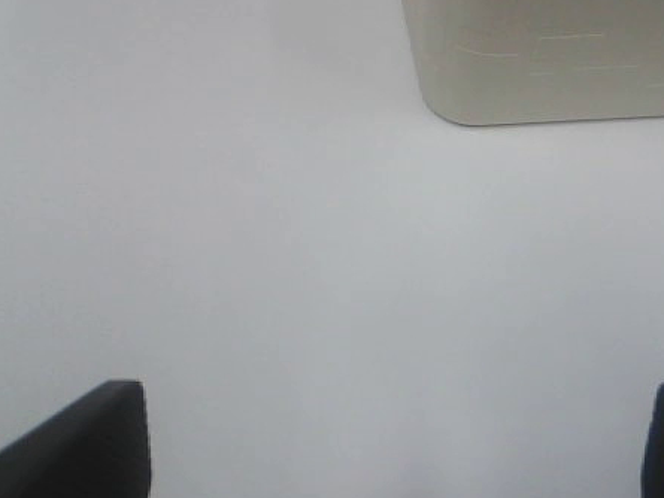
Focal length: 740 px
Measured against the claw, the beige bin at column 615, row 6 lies right.
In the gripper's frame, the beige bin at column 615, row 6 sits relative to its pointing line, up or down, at 5 cm up.
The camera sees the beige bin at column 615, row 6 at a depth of 36 cm.
